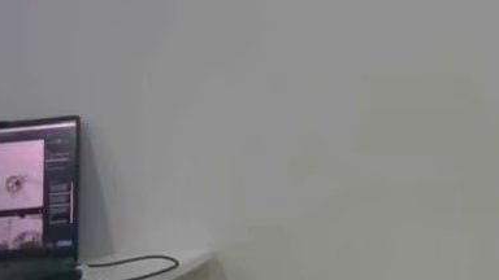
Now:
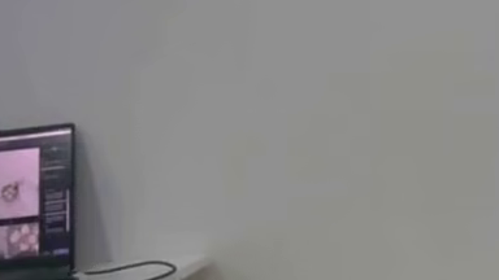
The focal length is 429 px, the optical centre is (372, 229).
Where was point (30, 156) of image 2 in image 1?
[35, 147]
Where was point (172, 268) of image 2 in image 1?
[174, 263]
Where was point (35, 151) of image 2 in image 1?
[40, 142]
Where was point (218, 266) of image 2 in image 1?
[221, 261]
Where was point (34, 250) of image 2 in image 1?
[38, 242]
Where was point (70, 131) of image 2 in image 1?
[75, 124]
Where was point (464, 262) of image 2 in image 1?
[465, 263]
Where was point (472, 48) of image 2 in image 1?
[478, 50]
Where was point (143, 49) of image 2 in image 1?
[150, 44]
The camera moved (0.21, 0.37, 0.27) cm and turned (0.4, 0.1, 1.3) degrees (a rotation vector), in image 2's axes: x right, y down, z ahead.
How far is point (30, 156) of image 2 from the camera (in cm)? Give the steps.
Same point in image 1: (35, 147)
Lens distortion: small
With the camera's turn undone = (35, 147) rotated by (-0.4, -0.1, -1.3) degrees = (32, 158)
Disparity in x = 32 − 30 = 2 px, too small to triangulate
Depth by eye ≈ 70.9 cm
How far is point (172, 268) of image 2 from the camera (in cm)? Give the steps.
Same point in image 1: (174, 263)
Lens distortion: small
With the camera's turn undone = (174, 263) rotated by (-0.4, -0.1, -1.3) degrees = (174, 271)
Disparity in y = 271 − 268 = 3 px, too small to triangulate
Depth by eye ≈ 59.5 cm
